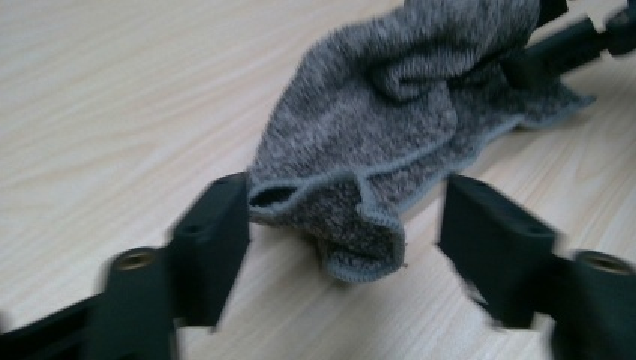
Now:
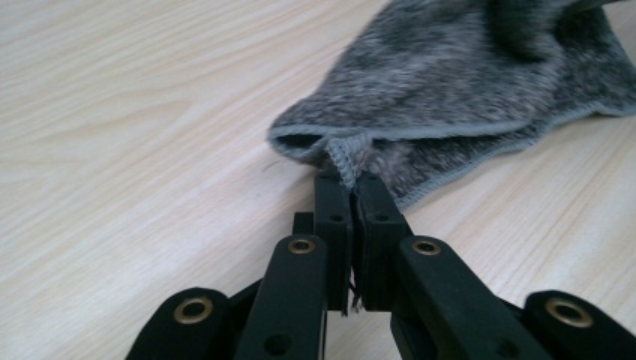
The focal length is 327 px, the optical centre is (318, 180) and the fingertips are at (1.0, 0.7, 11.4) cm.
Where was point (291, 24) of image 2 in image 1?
[252, 66]
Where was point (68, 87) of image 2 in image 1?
[37, 134]
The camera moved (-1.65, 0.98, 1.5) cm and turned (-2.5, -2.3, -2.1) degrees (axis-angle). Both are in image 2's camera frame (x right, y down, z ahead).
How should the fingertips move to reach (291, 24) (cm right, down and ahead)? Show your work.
Same point in image 1: (252, 66)
Lens distortion: small
Without the rotation = (252, 66) rotated by (2.5, 2.3, 2.1) degrees = (269, 48)
Shift in y = 48 - 24 = 24 px
Pixels from centre = 48 - 180 = -132 px
Depth = (focal length * move down - pixels from centre * move ahead) / shift = (327 * 0.98 - (-132) * 1.5) / 24 = (320.46 - (-198)) / 24 = 518.46 / 24 = 21.6 cm
Right of the camera = (x - centre x) * depth / focal length = (291 - 318) * 21.6 / 327 = -1.8 cm
Down from the camera = (y - centre y) * depth / focal length = (24 - 180) * 21.6 / 327 = -10.3 cm
From the fingertips = (right, down, depth) - fingertips = (-1.8, -10.3, 21.6) - (1.0, 0.7, 11.4) = (-2.8, -11.0, 10.2) cm
Between the fingers? no
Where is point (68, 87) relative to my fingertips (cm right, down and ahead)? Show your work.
Same point in image 1: (37, 134)
Lens distortion: small
Without the rotation = (37, 134) rotated by (2.5, 2.3, 2.1) degrees = (59, 111)
Shift in y = 111 - 87 = 24 px
Pixels from centre = 111 - 180 = -69 px
Depth = (focal length * move down - pixels from centre * move ahead) / shift = (327 * 0.98 - (-69) * 1.5) / 24 = (320.46 - (-103.5)) / 24 = 423.96 / 24 = 17.7 cm
Right of the camera: about -13.7 cm
Down from the camera: about -5.1 cm
From the fingertips = (right, down, depth) - fingertips = (-13.7, -5.1, 17.7) - (1.0, 0.7, 11.4) = (-14.7, -5.8, 6.3) cm
Between the fingers? no
